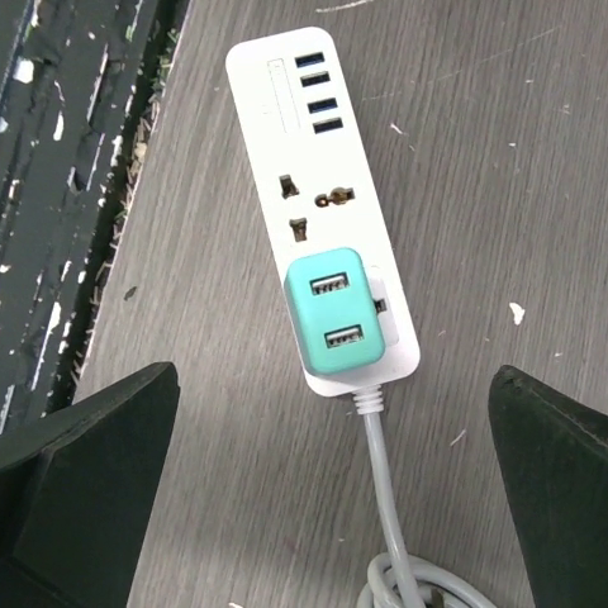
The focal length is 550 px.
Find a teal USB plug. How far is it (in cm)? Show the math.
Pixel: (328, 294)
Opposite edges: (317, 253), (348, 370)
Span in pixels = sqrt((348 - 317)^2 + (370 - 253)^2) = 121 px
Physical span ≈ 4.0 cm
Distance from the camera = focal length * physical span / span in pixels = 550 * 4.0 / 121 = 18.2 cm
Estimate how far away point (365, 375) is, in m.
0.22
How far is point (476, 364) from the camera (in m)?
0.26
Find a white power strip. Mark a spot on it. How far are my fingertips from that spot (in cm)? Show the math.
Where the fingertips would meet: pixel (328, 377), depth ≈ 14.9 cm
White power strip: pixel (284, 70), depth ≈ 23.7 cm
Ahead = object depth - fingertip depth = 23.7 - 14.9 = 8.8 cm
Right of the fingertips ≈ -2.1 cm
Down from the fingertips ≈ -12.2 cm
Distance = sqrt(ahead^2 + right^2 + down^2) = sqrt(8.8^2 + (-2.1)^2 + (-12.2)^2) = 15.2 cm
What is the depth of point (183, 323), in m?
0.26
